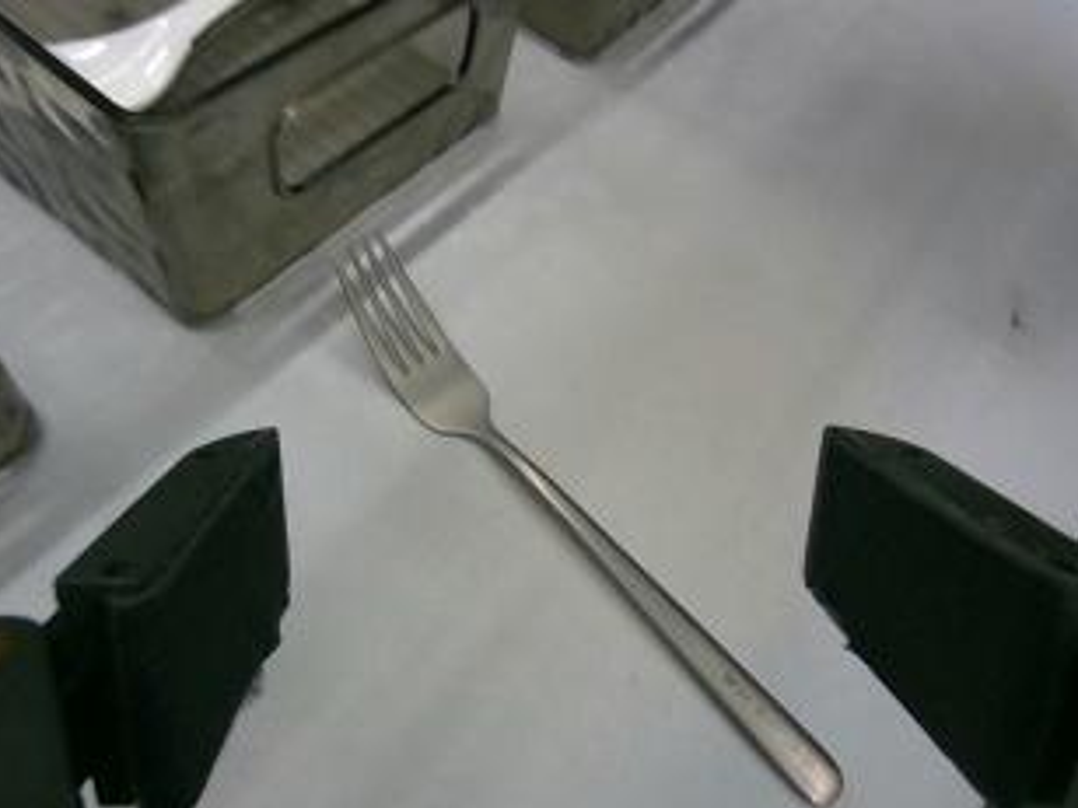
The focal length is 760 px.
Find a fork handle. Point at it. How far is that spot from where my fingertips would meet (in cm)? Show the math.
Where the fingertips would meet: at (554, 471), depth ≈ 11.4 cm
Fork handle: at (785, 743), depth ≈ 19.1 cm
Forward = object depth - fingertip depth = 19.1 - 11.4 = 7.7 cm
Right of the fingertips ≈ 6.5 cm
Down from the fingertips ≈ 7.4 cm
Total distance = sqrt(forward^2 + right^2 + down^2) = sqrt(7.7^2 + 6.5^2 + 7.4^2) = 12.5 cm
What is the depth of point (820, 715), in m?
0.198
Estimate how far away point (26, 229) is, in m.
0.232
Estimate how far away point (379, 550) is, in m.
0.201
